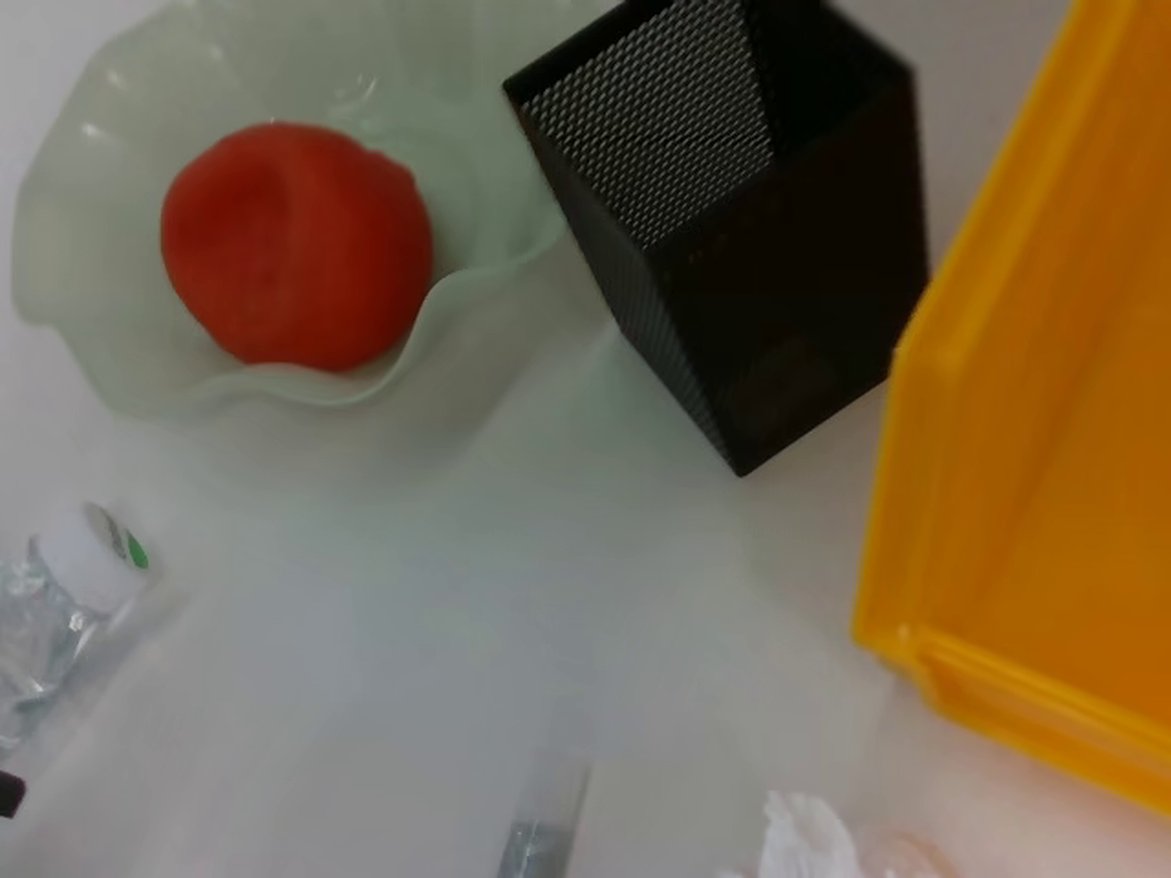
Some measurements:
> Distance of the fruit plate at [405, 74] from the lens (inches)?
It's roughly 17.0in from the lens.
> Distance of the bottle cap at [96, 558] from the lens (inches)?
It's roughly 12.9in from the lens.
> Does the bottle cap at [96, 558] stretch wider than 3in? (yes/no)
No.
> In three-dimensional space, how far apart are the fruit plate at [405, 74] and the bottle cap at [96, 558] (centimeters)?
It comes to 21.7cm.
